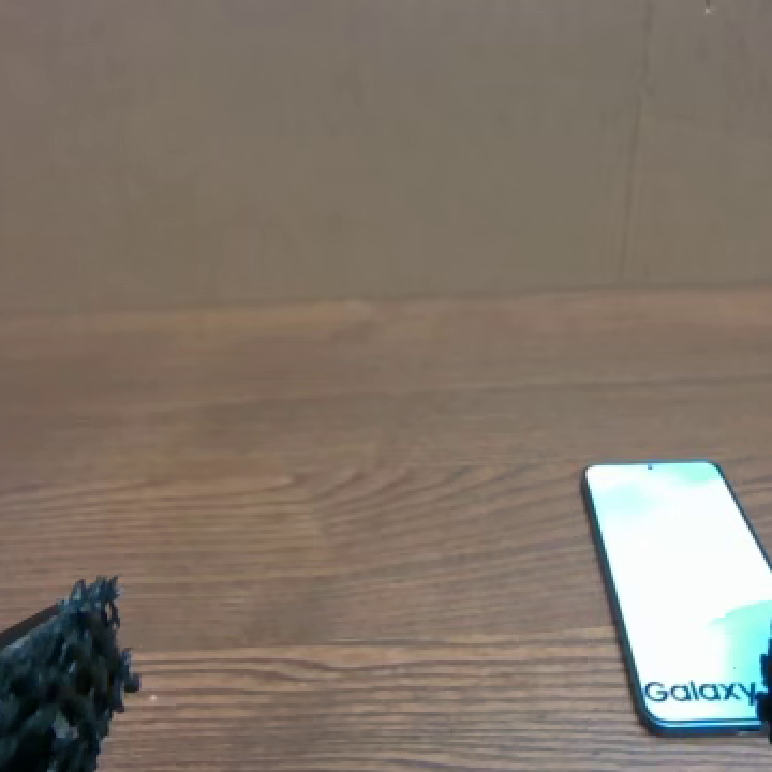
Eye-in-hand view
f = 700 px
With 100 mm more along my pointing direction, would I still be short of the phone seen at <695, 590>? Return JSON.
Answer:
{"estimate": true}
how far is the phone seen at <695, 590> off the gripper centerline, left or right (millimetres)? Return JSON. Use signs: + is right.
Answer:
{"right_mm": 107}
